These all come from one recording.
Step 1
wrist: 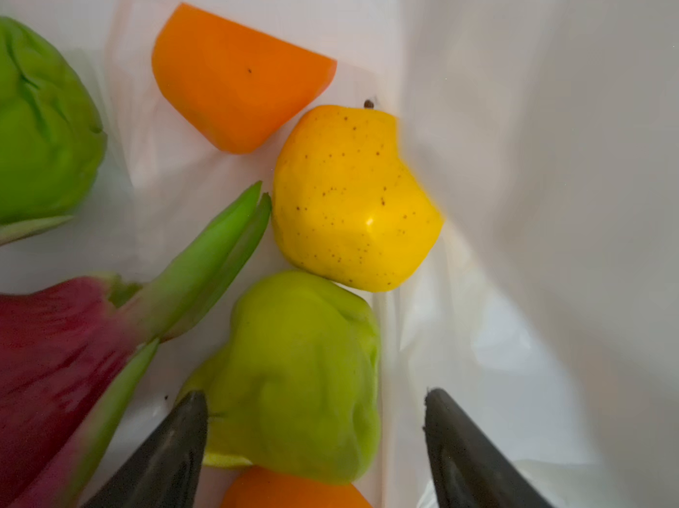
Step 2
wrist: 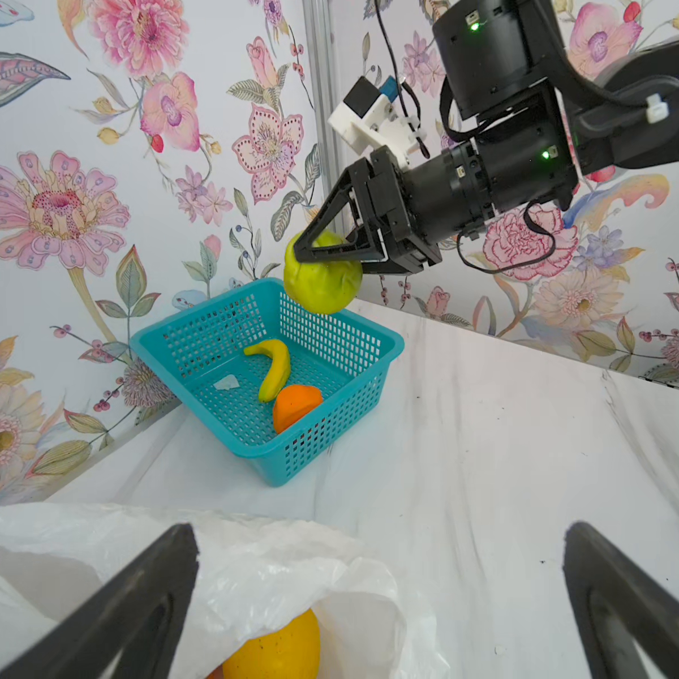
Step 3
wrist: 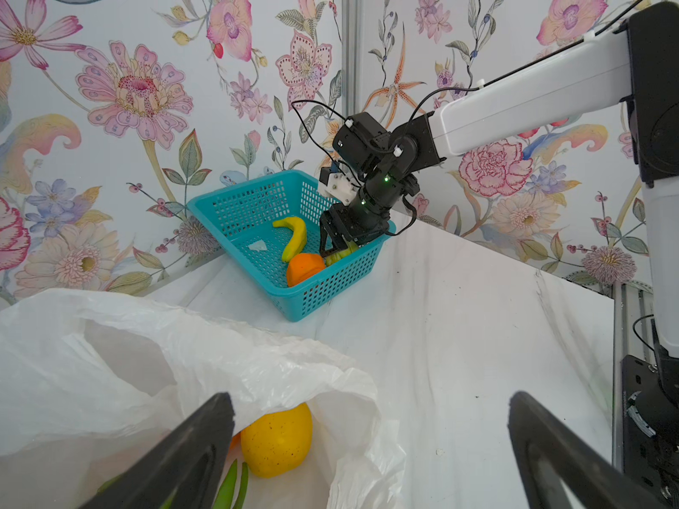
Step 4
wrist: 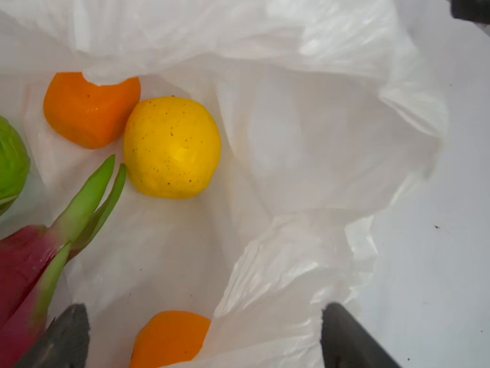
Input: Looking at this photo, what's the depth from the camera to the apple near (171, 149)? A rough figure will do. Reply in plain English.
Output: The z-distance from the camera to the apple near (171, 149) is 217mm.
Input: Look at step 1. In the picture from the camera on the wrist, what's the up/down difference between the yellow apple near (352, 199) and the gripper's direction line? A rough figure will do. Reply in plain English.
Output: In the end effector's frame, the yellow apple near (352, 199)'s up/down displacement from the approach line is 43mm up.
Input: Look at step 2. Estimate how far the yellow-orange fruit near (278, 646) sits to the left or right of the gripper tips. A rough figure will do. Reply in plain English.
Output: Seen from the wrist camera, the yellow-orange fruit near (278, 646) is offset from the fingertips by 74mm to the left.
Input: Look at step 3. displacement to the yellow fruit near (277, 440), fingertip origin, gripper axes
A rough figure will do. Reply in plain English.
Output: Getting the fingertips onto the yellow fruit near (277, 440) requires moving 93mm to the left, 205mm down and 116mm forward.
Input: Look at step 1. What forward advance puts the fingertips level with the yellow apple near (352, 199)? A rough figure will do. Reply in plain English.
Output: In the gripper's forward direction, the gap from the tips to the yellow apple near (352, 199) measures 47mm.
